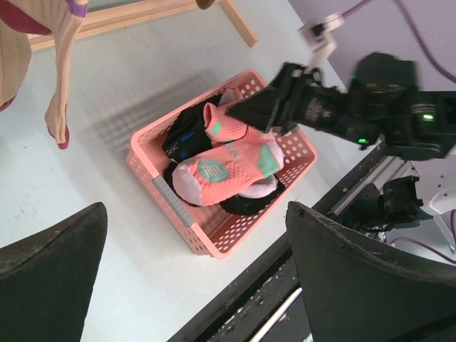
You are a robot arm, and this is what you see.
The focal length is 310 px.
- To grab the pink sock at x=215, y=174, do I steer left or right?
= right
